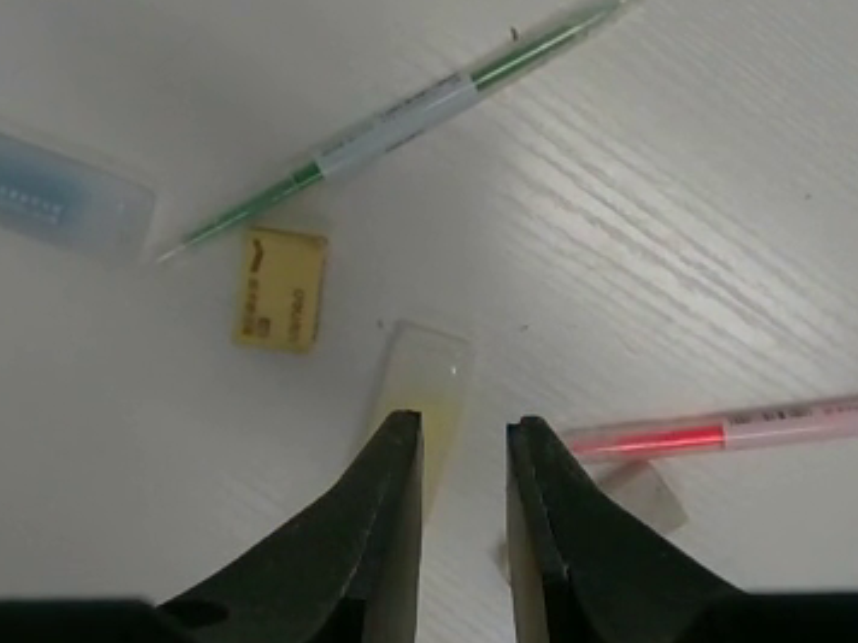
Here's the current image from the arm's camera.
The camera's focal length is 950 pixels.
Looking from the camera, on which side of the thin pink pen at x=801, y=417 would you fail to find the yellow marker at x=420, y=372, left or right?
right
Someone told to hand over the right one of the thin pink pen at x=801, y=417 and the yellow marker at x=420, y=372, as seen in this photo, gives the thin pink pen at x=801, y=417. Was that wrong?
no
